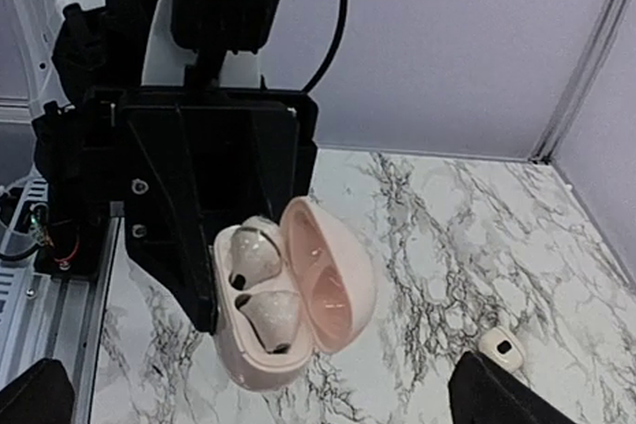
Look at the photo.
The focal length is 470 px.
L/R of the charging case @ (327, 264) w.r.t. gripper: right
the small white earbud @ (272, 312) range from camera: 114 mm
forward distance from the gripper tips along the gripper's axis to the charging case @ (327, 264): 33 mm
the charging case @ (327, 264) vertical offset from gripper line, end-effector frame: up: 9 mm
